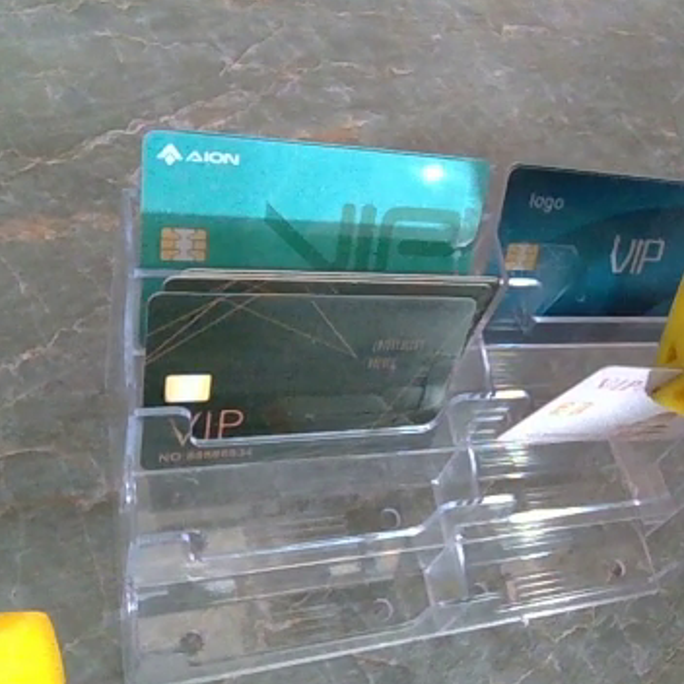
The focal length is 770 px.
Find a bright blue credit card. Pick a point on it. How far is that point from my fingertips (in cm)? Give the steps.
Where the fingertips would meet: at (427, 648), depth: about 9.4 cm
Bright blue credit card: at (607, 241), depth: about 23.8 cm
Ahead = object depth - fingertip depth = 23.8 - 9.4 = 14.4 cm
Right of the fingertips: about 5.8 cm
Down from the fingertips: about -7.3 cm
Total distance = sqrt(ahead^2 + right^2 + down^2) = sqrt(14.4^2 + 5.8^2 + (-7.3)^2) = 17.2 cm
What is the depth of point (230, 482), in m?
0.21
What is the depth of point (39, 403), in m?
0.24
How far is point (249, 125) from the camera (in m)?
0.33
